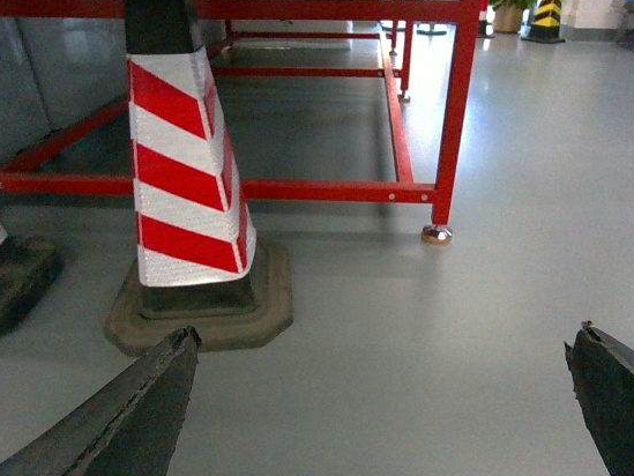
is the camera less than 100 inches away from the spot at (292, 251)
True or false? true
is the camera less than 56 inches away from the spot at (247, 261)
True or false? true
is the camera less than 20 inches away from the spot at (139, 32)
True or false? false
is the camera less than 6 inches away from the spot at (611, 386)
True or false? true
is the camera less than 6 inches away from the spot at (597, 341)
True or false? true
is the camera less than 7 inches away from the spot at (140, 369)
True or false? true
